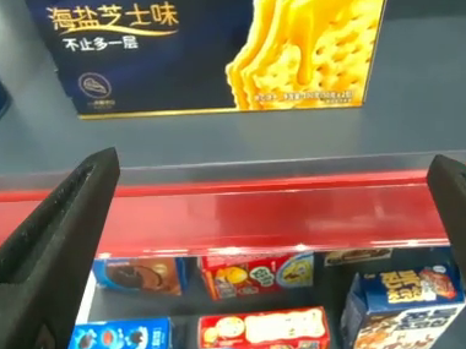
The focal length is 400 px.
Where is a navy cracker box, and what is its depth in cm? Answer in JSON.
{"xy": [180, 38], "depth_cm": 18.4}
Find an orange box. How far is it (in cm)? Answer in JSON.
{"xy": [270, 341], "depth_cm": 45.2}
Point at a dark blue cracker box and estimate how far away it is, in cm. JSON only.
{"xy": [406, 301], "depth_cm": 40.6}
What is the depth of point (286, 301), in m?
0.545
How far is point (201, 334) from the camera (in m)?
0.461
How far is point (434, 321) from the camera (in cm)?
42.8
